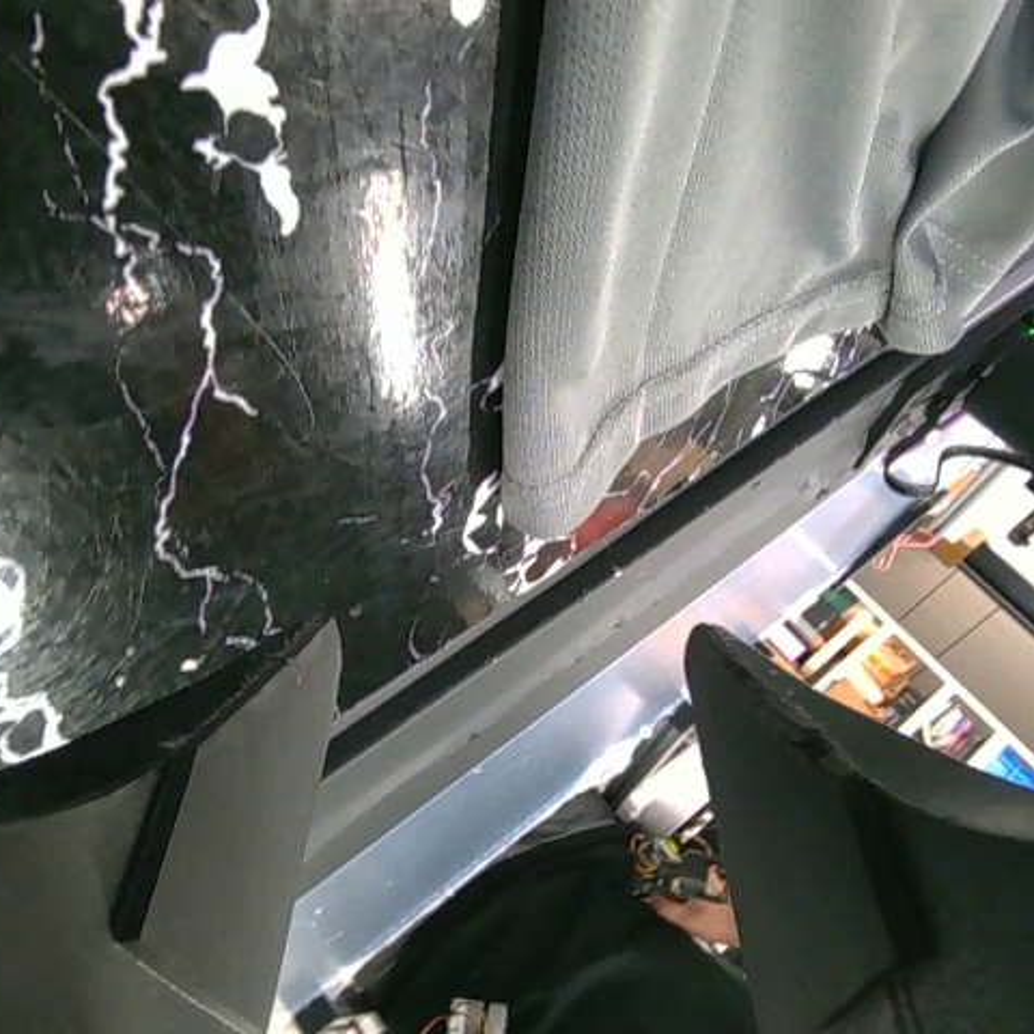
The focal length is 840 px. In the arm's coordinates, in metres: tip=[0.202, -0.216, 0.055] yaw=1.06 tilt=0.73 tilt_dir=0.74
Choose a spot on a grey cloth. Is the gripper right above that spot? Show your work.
Grey cloth: at (761, 173)
Spot straight below the gripper: (369, 472)
Gap right in the picture ≈ 0.100 m
Gap up in the picture ≈ 0.022 m
Picture right, in the arm's axes = (cos(yaw), sin(yaw)) = (cos(1.06), sin(1.06)) = (0.489, 0.872)
Picture up, in the arm's axes = (-sin(yaw), cos(yaw)) = (-0.872, 0.489)
Move = gap right × picture right + gap up × picture up = 0.100 × (0.489, 0.872) + 0.022 × (-0.872, 0.489) = (0.030, 0.098) m
Target = tip + move = (0.202, -0.216) + (0.030, 0.098) = (0.232, -0.118) m
Distance to move = √(0.030² + 0.098²) = 0.102 m
Lined up (within 0.02 m)? 0.102 ≥ 0.02, so no
